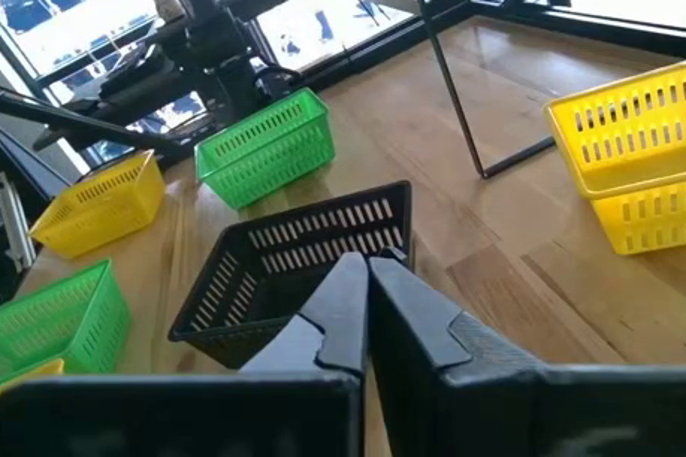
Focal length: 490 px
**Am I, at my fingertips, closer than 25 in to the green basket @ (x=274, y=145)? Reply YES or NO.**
YES

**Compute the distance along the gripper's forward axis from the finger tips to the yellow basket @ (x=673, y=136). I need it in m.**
0.216 m more.

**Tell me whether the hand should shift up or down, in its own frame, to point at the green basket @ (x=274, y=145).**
It's down.

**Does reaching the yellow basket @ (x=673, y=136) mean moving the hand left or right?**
Right, as far as I can tell.

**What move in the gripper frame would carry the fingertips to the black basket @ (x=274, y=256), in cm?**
Go 4.9 cm to the left, 13.0 cm down and 24.4 cm forward.

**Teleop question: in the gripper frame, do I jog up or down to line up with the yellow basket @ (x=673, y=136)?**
You'd move down.

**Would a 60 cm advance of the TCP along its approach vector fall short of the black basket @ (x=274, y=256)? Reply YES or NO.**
NO

